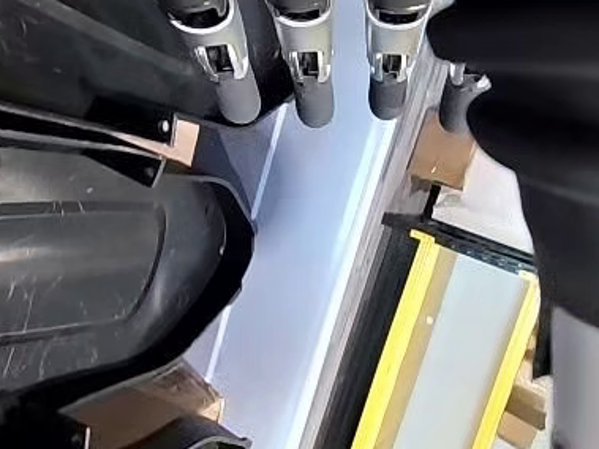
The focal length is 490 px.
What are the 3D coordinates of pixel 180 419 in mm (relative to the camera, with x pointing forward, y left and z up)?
(333, 77, -128)

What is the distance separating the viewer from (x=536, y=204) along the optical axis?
6.1 cm

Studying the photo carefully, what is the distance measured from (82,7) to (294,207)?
218 millimetres

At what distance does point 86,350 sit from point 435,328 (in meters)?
0.950

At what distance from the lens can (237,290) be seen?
413 millimetres

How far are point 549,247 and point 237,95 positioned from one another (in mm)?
122

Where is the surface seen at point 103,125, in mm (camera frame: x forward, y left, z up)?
(253, 96, 49)

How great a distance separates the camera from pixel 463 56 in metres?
0.064

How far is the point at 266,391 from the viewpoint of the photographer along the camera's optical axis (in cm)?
42.4

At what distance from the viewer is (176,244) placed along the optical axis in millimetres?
374

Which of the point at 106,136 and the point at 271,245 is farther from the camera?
the point at 271,245

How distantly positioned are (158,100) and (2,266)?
13.1 centimetres

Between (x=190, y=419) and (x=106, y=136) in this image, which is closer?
(x=106, y=136)

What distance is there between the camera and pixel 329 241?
16.68 inches

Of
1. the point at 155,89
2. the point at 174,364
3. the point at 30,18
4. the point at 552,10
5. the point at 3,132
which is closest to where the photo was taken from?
the point at 552,10

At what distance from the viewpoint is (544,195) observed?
0.059 metres

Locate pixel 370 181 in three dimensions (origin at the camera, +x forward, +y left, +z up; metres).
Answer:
(0.427, -0.063, 0.038)

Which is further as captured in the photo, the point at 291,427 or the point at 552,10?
the point at 291,427

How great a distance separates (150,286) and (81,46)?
164mm

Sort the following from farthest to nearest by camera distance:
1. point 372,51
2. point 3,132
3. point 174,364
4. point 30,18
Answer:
point 174,364
point 30,18
point 3,132
point 372,51

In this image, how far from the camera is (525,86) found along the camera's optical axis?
0.058 metres

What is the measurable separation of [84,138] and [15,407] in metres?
0.157

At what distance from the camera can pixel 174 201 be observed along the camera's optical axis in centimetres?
36.2
